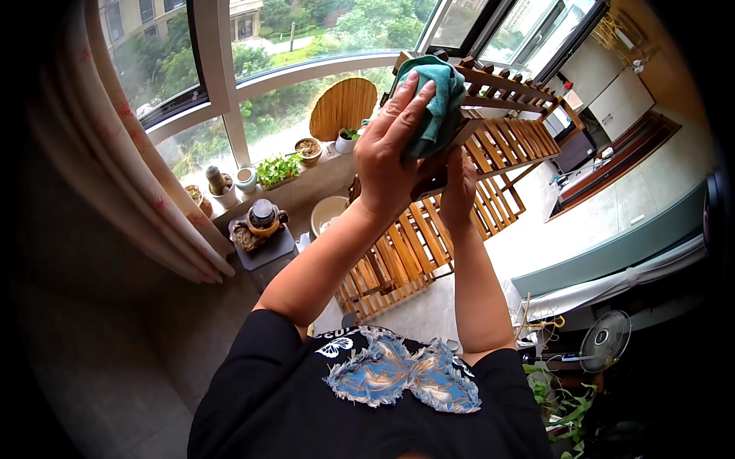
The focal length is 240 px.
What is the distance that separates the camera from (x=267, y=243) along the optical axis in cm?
101.7

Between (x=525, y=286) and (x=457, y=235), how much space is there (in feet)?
6.79

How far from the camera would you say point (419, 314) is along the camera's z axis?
1.51 m

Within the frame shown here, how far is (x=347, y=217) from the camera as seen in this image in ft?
0.97

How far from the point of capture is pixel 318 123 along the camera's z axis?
114.0cm

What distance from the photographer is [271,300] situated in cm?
30.7

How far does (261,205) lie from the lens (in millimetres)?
867

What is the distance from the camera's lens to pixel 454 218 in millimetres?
302

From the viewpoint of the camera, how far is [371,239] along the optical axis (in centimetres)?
29.1

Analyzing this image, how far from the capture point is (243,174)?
1.03 meters

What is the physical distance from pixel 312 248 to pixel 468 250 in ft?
0.71

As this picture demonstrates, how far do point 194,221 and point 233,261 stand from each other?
0.47m

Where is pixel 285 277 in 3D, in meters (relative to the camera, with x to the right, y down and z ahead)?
(-0.109, 0.070, 0.309)

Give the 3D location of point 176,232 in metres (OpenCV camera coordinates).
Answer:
(-0.749, 0.022, 0.722)

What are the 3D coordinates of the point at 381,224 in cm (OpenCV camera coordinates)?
(2.2, -0.3, 28.6)
